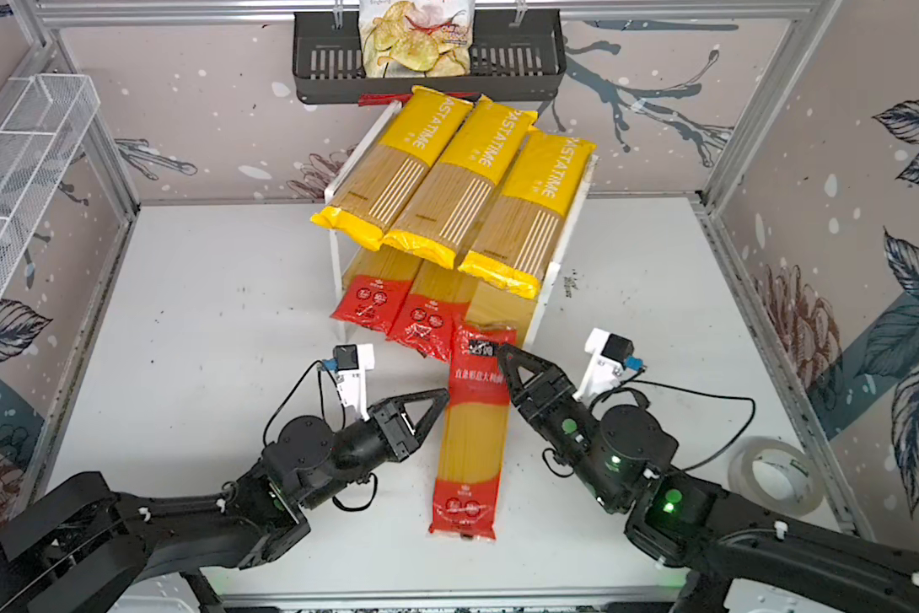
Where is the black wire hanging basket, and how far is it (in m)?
(518, 52), 0.966 m
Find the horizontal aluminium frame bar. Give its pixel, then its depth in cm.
(54, 11), 94.3 cm
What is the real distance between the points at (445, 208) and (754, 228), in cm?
74.8
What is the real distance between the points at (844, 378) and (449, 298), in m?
0.62
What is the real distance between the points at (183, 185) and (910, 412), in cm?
124.0
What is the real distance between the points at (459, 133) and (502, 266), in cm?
23.9
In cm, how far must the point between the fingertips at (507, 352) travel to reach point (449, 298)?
13.5
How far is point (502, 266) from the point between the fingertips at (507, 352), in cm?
14.0
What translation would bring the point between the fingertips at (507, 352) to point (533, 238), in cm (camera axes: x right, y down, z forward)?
1.8, -14.1, -5.9
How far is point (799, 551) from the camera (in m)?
0.52
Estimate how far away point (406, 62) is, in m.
0.89
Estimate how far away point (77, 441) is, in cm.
92.9
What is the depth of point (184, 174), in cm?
123.0
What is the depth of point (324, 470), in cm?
62.0
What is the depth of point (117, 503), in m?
0.49
